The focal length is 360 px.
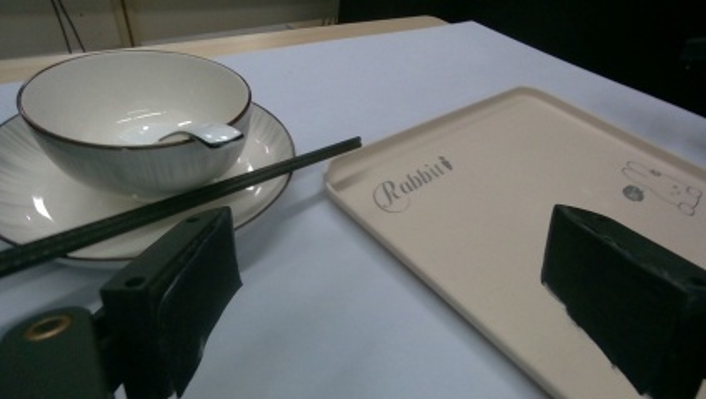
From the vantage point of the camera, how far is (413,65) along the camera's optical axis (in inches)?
19.54

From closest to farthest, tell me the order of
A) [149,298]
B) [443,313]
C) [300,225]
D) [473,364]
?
[149,298] < [473,364] < [443,313] < [300,225]

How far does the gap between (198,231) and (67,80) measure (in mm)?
210

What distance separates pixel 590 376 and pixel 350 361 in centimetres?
13.8

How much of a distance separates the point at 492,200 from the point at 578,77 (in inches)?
16.95

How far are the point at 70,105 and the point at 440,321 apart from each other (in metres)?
0.26

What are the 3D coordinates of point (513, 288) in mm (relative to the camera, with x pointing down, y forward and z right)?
(59, 239, 107)

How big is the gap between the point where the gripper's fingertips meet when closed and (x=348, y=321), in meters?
0.11

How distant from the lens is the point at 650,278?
0.07 m

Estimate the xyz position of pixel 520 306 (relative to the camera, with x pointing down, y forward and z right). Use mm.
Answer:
(68, 230, 107)

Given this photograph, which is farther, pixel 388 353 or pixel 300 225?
pixel 300 225

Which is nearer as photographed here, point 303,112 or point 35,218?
point 35,218

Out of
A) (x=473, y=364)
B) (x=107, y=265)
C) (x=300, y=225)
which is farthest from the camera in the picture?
(x=300, y=225)

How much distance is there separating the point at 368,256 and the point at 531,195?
0.17 m

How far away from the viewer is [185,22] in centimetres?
150.5

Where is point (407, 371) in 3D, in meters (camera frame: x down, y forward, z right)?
(0.090, 0.188, 0.028)

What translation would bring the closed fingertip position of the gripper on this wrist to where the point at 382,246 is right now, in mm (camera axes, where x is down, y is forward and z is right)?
(25, 134, 10)

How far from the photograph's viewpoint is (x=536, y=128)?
1.373 feet

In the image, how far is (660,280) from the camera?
64 millimetres

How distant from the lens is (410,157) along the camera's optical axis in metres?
0.33

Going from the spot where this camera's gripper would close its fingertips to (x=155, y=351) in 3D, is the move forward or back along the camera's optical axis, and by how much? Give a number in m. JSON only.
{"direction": "back", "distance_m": 0.051}

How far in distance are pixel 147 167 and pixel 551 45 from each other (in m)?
0.91

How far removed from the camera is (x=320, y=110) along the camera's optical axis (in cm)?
36.4

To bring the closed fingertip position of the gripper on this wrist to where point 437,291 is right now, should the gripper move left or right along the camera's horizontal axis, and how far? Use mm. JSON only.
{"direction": "right", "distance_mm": 42}

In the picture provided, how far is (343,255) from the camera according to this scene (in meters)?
0.24

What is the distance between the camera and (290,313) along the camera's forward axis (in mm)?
200
